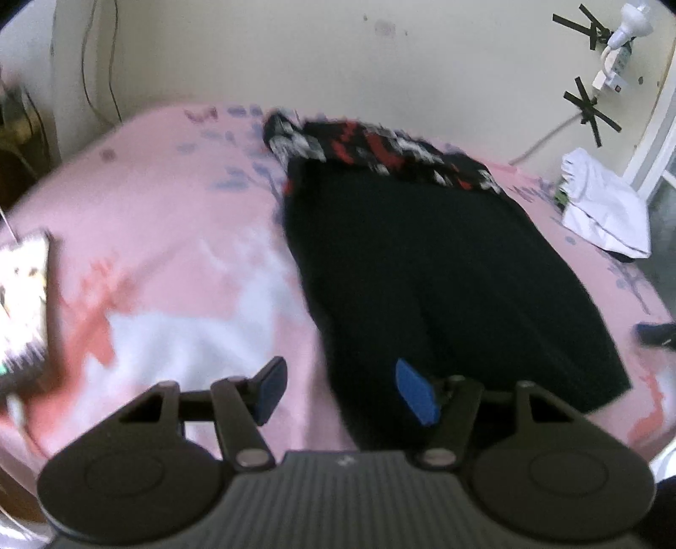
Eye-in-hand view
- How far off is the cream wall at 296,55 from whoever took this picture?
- I'd say 17 inches.
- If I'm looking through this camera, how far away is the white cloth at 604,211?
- It's about 17 inches away.
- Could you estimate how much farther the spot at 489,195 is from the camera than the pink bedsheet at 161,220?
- 7 inches, approximately.
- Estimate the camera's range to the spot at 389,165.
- The camera is 15 inches from the spot at 389,165.
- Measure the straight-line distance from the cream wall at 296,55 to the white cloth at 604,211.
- Estimated: 25 inches.
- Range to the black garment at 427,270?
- It's 10 inches away.
